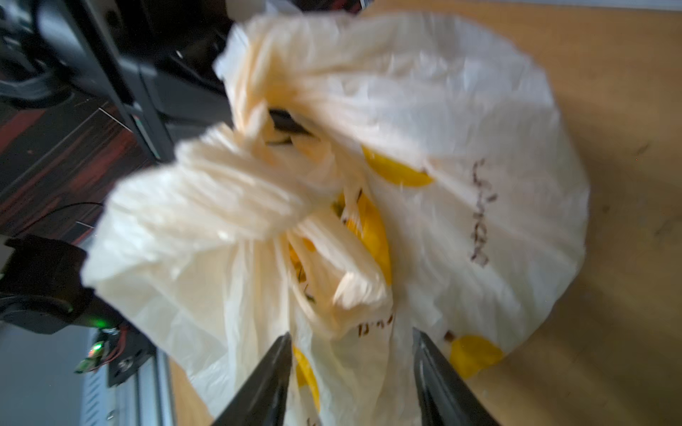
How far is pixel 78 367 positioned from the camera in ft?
1.111

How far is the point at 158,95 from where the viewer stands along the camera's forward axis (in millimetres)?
112

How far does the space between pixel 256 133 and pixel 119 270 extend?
54mm

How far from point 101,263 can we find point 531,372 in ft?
0.821

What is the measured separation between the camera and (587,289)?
0.605 ft

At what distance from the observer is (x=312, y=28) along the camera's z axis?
0.091 m

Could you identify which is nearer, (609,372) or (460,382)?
(460,382)

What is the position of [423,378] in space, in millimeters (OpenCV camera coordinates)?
(26, 52, 80)

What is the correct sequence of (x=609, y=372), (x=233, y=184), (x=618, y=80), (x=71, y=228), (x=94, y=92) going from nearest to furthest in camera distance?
(x=233, y=184), (x=94, y=92), (x=609, y=372), (x=618, y=80), (x=71, y=228)

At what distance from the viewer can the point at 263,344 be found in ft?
0.339

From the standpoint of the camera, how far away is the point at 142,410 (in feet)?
0.945

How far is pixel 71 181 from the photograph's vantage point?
0.507 m

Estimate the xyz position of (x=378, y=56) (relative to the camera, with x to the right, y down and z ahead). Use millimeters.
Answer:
(14, -61, 101)

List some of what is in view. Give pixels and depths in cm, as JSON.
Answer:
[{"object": "knot", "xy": [236, 192], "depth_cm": 6.8}]

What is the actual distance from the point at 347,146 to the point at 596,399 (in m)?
0.223

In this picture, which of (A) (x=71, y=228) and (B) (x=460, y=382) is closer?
(B) (x=460, y=382)

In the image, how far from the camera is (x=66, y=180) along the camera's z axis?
502 mm

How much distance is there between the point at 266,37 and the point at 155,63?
2.24 inches
